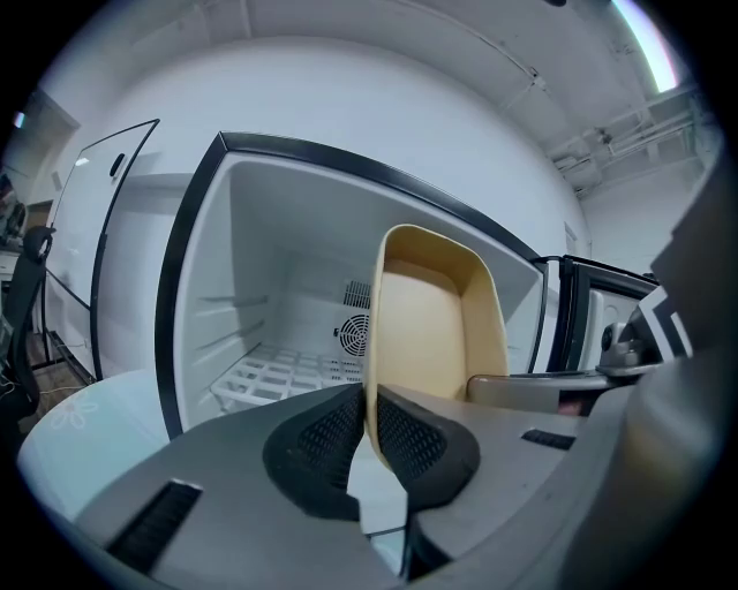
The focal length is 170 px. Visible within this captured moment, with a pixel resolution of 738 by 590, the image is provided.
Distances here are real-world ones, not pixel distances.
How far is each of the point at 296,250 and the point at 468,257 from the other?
27.1 centimetres

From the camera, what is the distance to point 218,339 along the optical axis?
13.3 cm

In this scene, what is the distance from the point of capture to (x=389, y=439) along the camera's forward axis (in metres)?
0.08

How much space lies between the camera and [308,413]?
64 mm

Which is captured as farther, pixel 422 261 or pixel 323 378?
pixel 323 378

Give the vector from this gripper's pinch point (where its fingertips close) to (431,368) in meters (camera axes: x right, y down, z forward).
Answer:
(0.046, 0.010, 0.028)

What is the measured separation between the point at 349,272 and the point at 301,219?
0.16 meters

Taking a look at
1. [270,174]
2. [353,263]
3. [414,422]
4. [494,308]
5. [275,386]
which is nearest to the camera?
[414,422]

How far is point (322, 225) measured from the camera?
18.2cm

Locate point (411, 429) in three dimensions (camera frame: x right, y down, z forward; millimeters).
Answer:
(19, 60, 65)

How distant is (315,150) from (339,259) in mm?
215

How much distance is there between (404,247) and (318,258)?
0.667ft

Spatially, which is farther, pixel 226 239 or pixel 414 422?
pixel 226 239

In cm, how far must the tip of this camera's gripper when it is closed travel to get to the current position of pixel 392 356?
2.5

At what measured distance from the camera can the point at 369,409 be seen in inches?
3.64

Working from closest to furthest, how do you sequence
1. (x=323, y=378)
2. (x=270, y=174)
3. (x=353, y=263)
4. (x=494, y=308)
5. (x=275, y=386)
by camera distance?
(x=270, y=174) → (x=494, y=308) → (x=275, y=386) → (x=323, y=378) → (x=353, y=263)

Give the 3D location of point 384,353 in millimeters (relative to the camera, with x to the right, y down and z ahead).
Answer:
(12, 46, 132)

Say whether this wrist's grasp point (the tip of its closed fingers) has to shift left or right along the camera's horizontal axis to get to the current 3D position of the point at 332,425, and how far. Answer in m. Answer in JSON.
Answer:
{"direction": "left", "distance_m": 0.025}

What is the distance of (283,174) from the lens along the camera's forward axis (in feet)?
0.35

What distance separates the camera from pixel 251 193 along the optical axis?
0.379 ft

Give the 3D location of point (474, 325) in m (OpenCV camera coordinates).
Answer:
(0.100, 0.029, 0.150)

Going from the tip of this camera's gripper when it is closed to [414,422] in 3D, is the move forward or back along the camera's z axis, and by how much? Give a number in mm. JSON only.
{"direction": "back", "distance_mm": 46}

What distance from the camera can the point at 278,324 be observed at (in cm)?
28.9

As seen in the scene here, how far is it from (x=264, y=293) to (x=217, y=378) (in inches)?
5.58

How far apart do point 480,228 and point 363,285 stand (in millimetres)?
224

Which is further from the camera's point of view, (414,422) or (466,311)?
(466,311)

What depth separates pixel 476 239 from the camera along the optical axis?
0.486 ft
